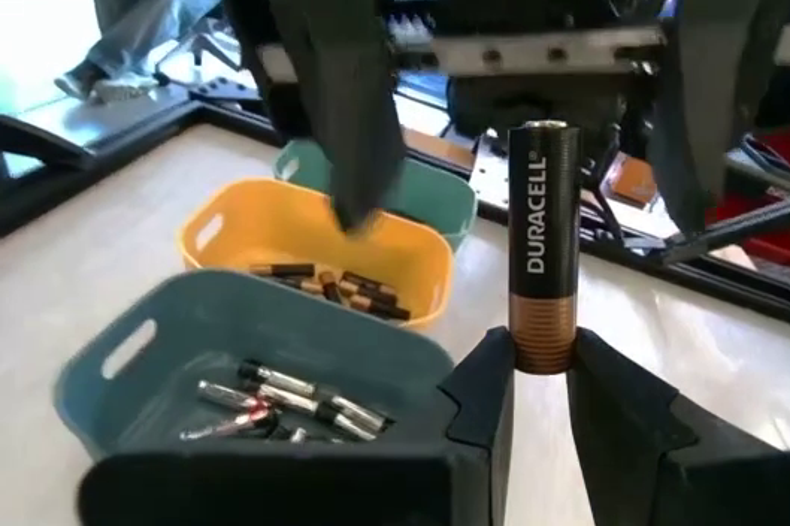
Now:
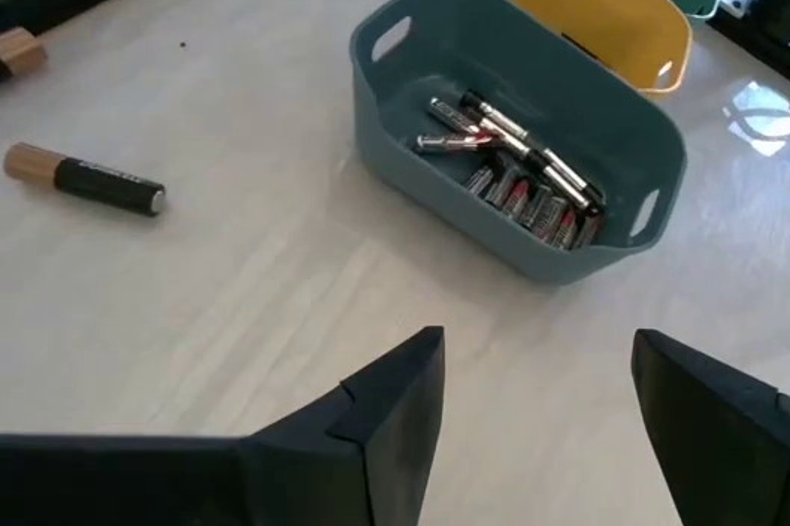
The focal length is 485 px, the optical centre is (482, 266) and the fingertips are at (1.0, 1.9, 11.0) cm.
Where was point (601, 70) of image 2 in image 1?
[362, 318]
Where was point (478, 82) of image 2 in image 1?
[255, 347]
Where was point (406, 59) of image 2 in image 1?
[164, 353]
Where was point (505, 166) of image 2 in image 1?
[290, 432]
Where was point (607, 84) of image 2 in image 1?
[374, 329]
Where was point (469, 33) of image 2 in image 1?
[231, 308]
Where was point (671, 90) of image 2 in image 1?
[440, 311]
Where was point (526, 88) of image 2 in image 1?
[307, 341]
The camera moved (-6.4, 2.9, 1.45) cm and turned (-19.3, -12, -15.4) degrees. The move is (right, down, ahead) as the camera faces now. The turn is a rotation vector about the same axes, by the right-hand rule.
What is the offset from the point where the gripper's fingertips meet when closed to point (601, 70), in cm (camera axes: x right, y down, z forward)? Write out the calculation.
Same point in image 1: (362, 318)
Lens distortion: small
Without the rotation = (362, 318) rotated by (19.3, 12, 15.4) degrees = (476, 134)
Disparity in x = 476 - 601 = -125 px
Pixels from centre = 476 - 482 = -6 px
Depth = (focal length · move right - pixels from centre · move ahead) / disparity = (485 · (-6.4) - (-6) · 1.45) / (-125) = (-3104 - (-8.7)) / (-125) = -3095.3 / (-125) = 24.8 cm
Right of the camera = (x - centre x) · depth / focal length = (601 - 482) · 24.8 / 485 = 6.1 cm
Down from the camera = (y - centre y) · depth / focal length = (70 - 266) · 24.8 / 485 = -10.0 cm
Offset = (right, down, depth) - fingertips = (6.1, -10.0, 24.8) - (1.0, 1.9, 11.0) = (5.1, -11.9, 13.8) cm
Would the fingertips close on that exact spot? no
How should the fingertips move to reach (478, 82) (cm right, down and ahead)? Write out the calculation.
Same point in image 1: (255, 347)
Lens distortion: small
Without the rotation = (255, 347) rotated by (19.3, 12, 15.4) degrees = (375, 136)
Disparity in x = 375 - 478 = -103 px
Pixels from centre = 375 - 482 = -107 px
Depth = (focal length · move right - pixels from centre · move ahead) / disparity = (485 · (-6.4) - (-107) · 1.45) / (-103) = (-3104 - (-155.15)) / (-103) = -2948.85 / (-103) = 28.6 cm
Right of the camera = (x - centre x) · depth / focal length = (478 - 482) · 28.6 / 485 = -0.2 cm
Down from the camera = (y - centre y) · depth / focal length = (82 - 266) · 28.6 / 485 = -10.9 cm
Offset = (right, down, depth) - fingertips = (-0.2, -10.9, 28.6) - (1.0, 1.9, 11.0) = (-1.2, -12.8, 17.6) cm
Would the fingertips close on that exact spot? no
